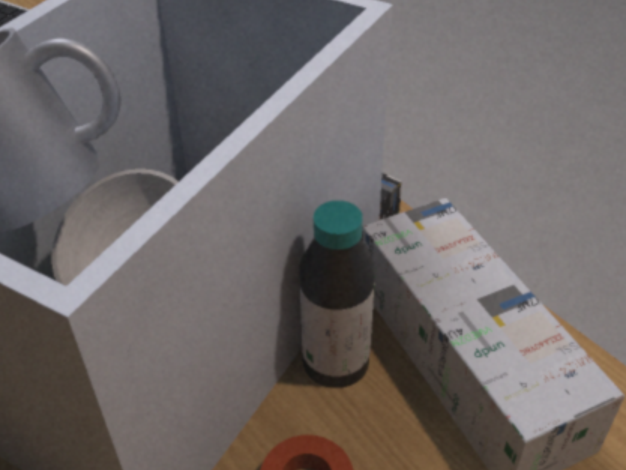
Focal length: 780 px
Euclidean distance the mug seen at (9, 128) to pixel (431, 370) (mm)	313
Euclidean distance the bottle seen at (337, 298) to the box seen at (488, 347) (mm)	103
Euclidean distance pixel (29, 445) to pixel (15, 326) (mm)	142
